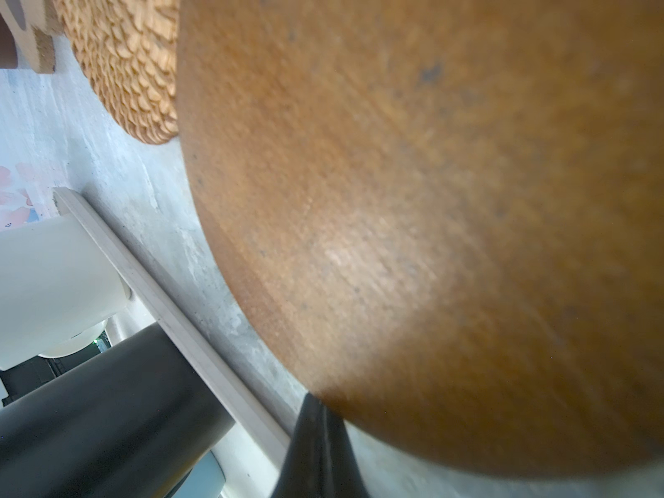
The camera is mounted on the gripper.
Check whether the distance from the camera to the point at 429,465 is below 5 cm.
no

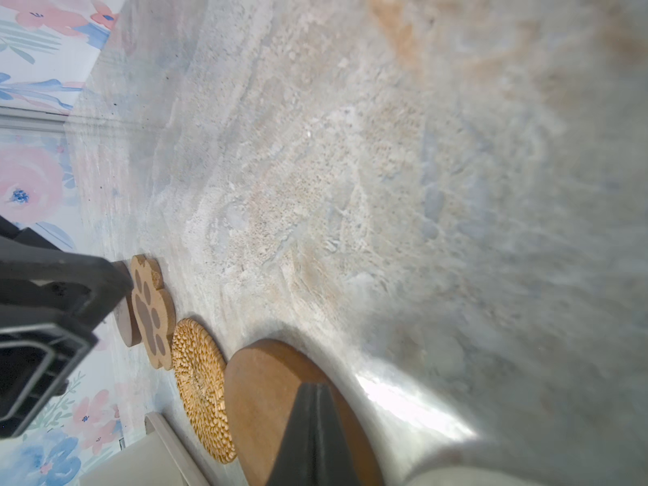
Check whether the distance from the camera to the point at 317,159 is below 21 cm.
yes

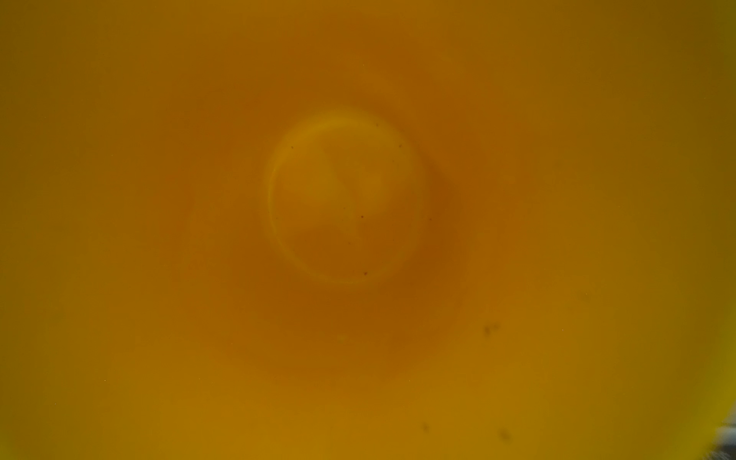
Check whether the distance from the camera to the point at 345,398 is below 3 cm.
no

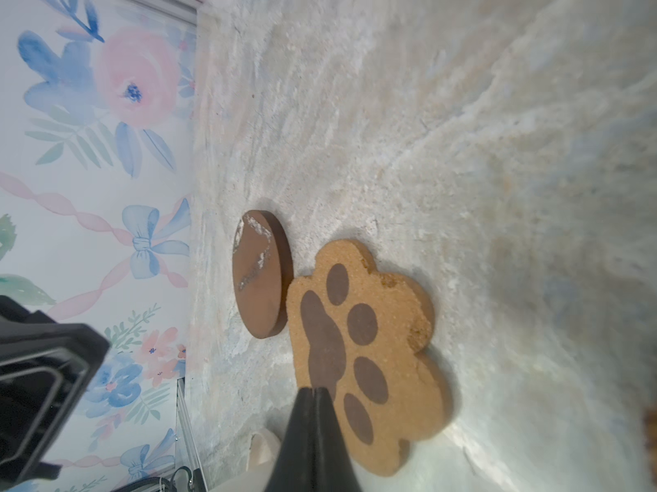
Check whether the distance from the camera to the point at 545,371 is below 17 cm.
yes

